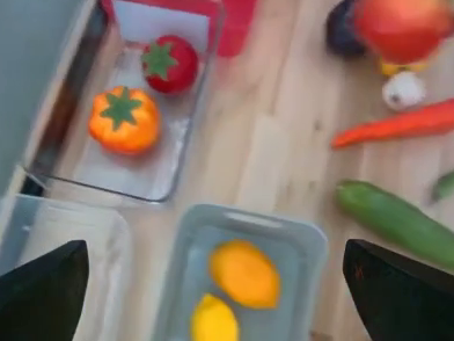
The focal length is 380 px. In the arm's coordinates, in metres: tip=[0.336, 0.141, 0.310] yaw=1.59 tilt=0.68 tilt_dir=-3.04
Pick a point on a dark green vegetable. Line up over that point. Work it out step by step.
Dark green vegetable: pixel (449, 180)
Going straight down, the gripper lands at: (213, 304)
Offset right in the image ≈ 0.267 m
Offset up in the image ≈ 0.132 m
Image right, in the arm's axes = (cos(yaw), sin(yaw)) = (cos(1.59), sin(1.59)) = (-0.019, 1.000)
Image up, in the arm's axes = (-sin(yaw), cos(yaw)) = (-1.000, -0.019)
Move = offset right × image right + offset up × image up = 0.267 × (-0.019, 1.000) + 0.132 × (-1.000, -0.019) = (-0.137, 0.264) m
Target = tip + move = (0.336, 0.141) + (-0.137, 0.264) = (0.199, 0.405) m
Length of the move = √((-0.137)² + 0.264²) = 0.297 m
Lined up already (within 0.02 m)? 0.297 ≥ 0.02, so no
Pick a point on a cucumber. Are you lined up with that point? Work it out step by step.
Cucumber: pixel (380, 211)
Going straight down, the gripper lands at: (213, 304)
Offset right in the image ≈ 0.174 m
Offset up in the image ≈ 0.091 m
Image right, in the arm's axes = (cos(yaw), sin(yaw)) = (cos(1.59), sin(1.59)) = (-0.019, 1.000)
Image up, in the arm's axes = (-sin(yaw), cos(yaw)) = (-1.000, -0.019)
Move = offset right × image right + offset up × image up = 0.174 × (-0.019, 1.000) + 0.091 × (-1.000, -0.019) = (-0.094, 0.172) m
Target = tip + move = (0.336, 0.141) + (-0.094, 0.172) = (0.242, 0.313) m
Length of the move = √((-0.094)² + 0.172²) = 0.196 m
Lined up (within 0.02 m)? 0.196 ≥ 0.02, so no
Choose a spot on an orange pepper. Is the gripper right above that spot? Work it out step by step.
Orange pepper: pixel (125, 115)
Going straight down, the gripper lands at: (213, 304)
Offset right in the image ≈ -0.088 m
Offset up in the image ≈ 0.195 m
Image right, in the arm's axes = (cos(yaw), sin(yaw)) = (cos(1.59), sin(1.59)) = (-0.019, 1.000)
Image up, in the arm's axes = (-sin(yaw), cos(yaw)) = (-1.000, -0.019)
Move = offset right × image right + offset up × image up = -0.088 × (-0.019, 1.000) + 0.195 × (-1.000, -0.019) = (-0.193, -0.092) m
Target = tip + move = (0.336, 0.141) + (-0.193, -0.092) = (0.143, 0.049) m
Length of the move = √((-0.193)² + (-0.092)²) = 0.214 m
Lined up (within 0.02 m)? 0.214 ≥ 0.02, so no
